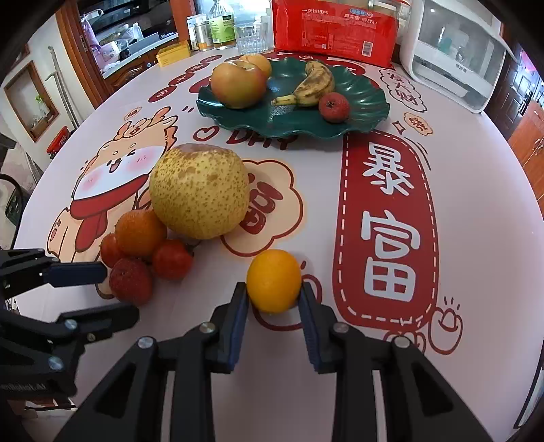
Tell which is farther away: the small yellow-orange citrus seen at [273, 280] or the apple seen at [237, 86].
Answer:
I'd go with the apple.
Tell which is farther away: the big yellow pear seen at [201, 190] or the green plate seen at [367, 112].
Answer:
I'd go with the green plate.
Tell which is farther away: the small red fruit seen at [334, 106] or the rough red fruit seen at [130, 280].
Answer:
I'd go with the small red fruit.
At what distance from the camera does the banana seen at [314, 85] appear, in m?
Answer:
Its depth is about 0.184 meters.
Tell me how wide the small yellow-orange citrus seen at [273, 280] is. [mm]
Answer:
The small yellow-orange citrus seen at [273, 280]: about 31 millimeters.
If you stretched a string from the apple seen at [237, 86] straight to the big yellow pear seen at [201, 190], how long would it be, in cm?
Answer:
It comes to 15.2 centimeters.
